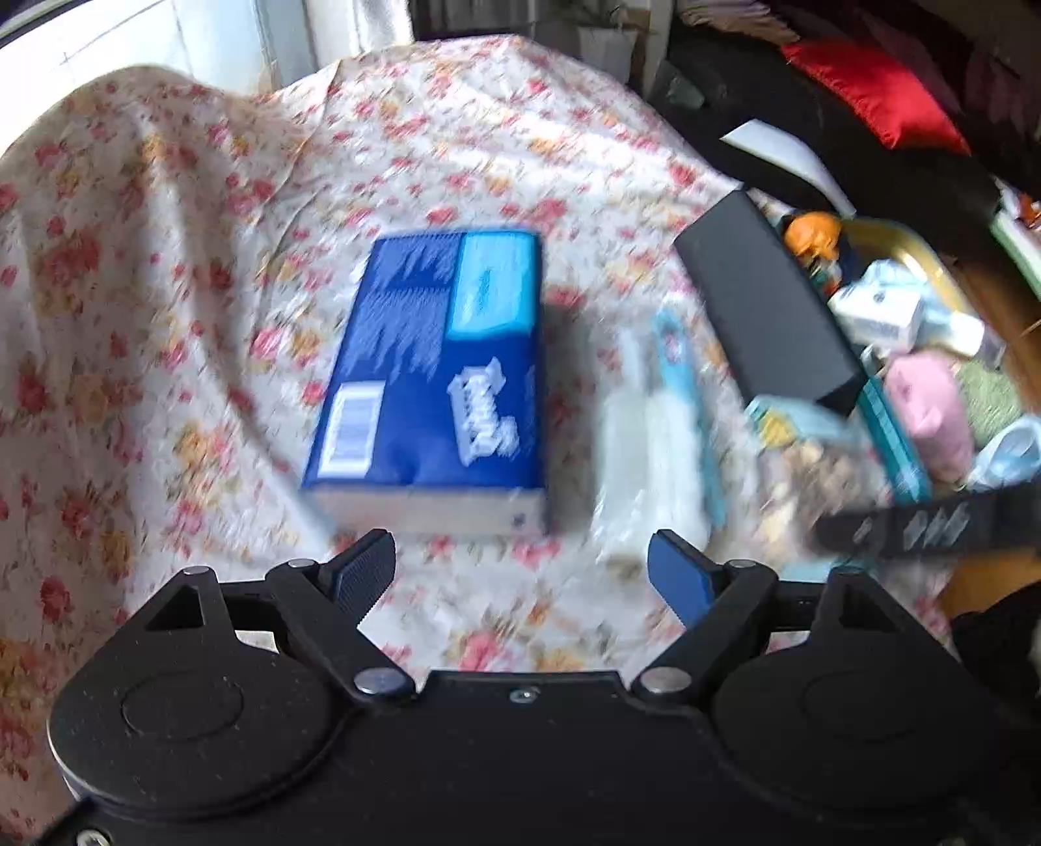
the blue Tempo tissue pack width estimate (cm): 8.9
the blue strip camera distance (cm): 24.4
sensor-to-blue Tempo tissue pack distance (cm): 18.6
